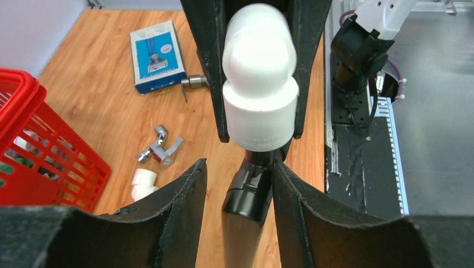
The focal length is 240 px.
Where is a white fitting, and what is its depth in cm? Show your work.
Position in the image: (143, 176)
Endpoints: (133, 175), (154, 182)
Span in the image = √((154 - 133)² + (182 - 175)²) = 22 px
Actual span ≈ 3.7 cm
Depth = focal length · actual span / span in the image = 240 · 3.7 / 22 = 40.4 cm
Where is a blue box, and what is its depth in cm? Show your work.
Position in the image: (159, 66)
Endpoints: (133, 64), (180, 50)
Span in the image = √((180 - 133)² + (64 - 50)²) = 49 px
Actual span ≈ 11.3 cm
Depth = focal length · actual span / span in the image = 240 · 11.3 / 49 = 55.3 cm
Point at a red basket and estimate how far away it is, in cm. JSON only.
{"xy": [55, 172], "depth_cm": 32.9}
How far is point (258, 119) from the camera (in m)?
0.098
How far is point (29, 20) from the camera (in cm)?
60.1
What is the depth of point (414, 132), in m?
0.450
